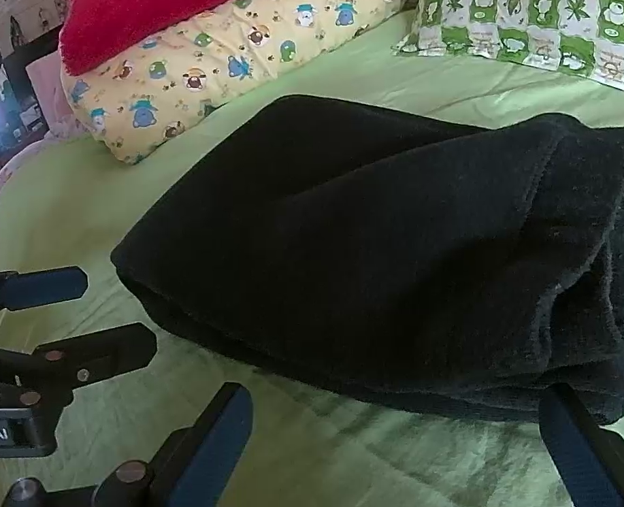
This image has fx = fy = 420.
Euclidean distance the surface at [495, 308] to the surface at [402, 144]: 10.4 cm
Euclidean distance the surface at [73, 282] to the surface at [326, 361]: 16.6 cm
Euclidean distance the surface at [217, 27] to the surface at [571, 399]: 55.4 cm
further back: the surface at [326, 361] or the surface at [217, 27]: the surface at [217, 27]
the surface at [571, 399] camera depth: 8.7 cm
